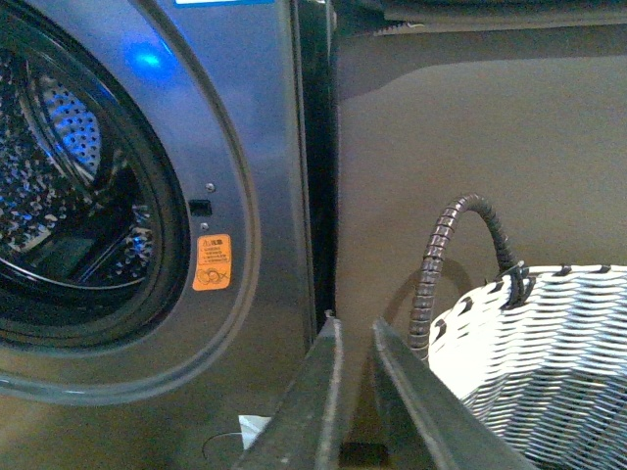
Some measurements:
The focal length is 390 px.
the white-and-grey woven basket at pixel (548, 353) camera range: 13.8 in
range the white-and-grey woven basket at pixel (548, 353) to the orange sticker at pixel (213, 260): 12.4 in
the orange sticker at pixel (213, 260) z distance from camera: 13.9 in
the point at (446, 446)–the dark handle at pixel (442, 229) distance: 6.6 in
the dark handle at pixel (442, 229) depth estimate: 8.5 in
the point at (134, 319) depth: 16.3 in
